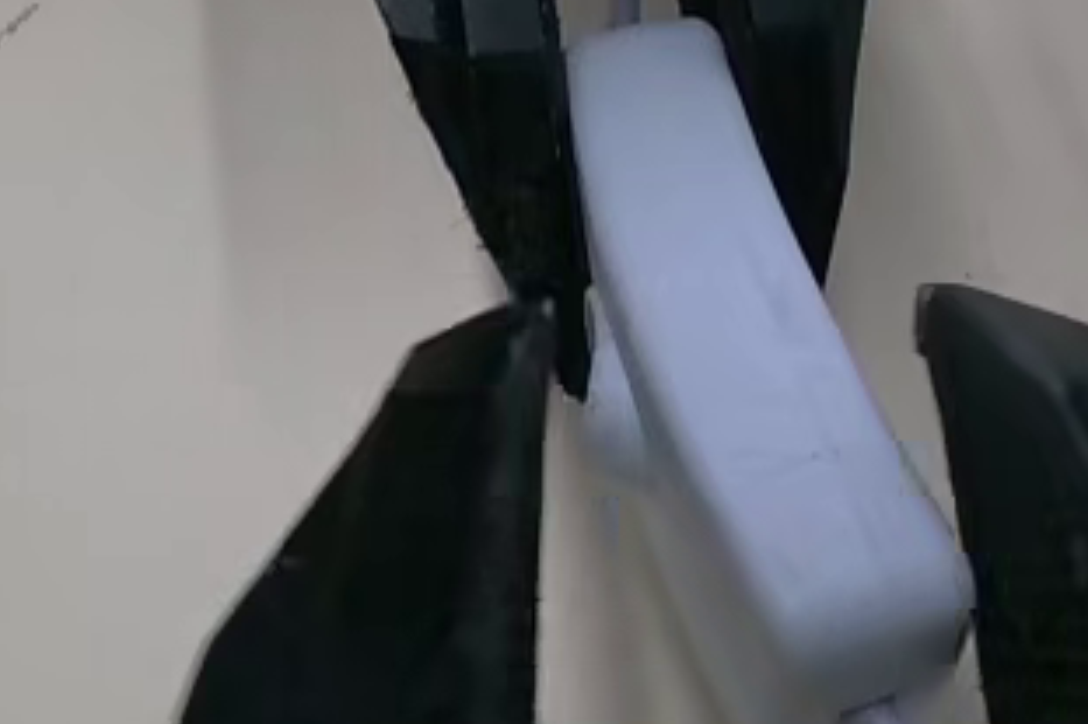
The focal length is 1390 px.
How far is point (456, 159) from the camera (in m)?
0.114
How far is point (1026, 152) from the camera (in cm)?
19.6
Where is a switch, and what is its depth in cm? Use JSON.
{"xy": [743, 375], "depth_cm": 9.3}
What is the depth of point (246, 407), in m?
0.165
